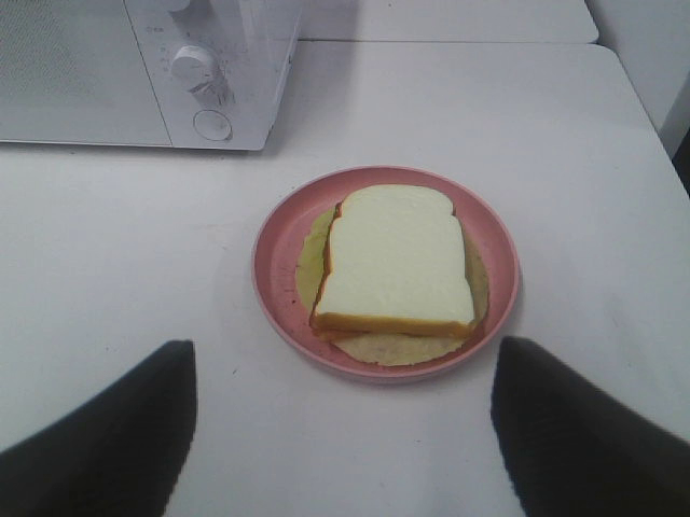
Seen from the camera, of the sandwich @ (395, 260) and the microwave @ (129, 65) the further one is the microwave.
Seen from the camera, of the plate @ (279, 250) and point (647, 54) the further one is point (647, 54).
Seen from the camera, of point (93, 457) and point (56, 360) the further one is point (56, 360).
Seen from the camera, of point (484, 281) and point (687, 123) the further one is point (687, 123).
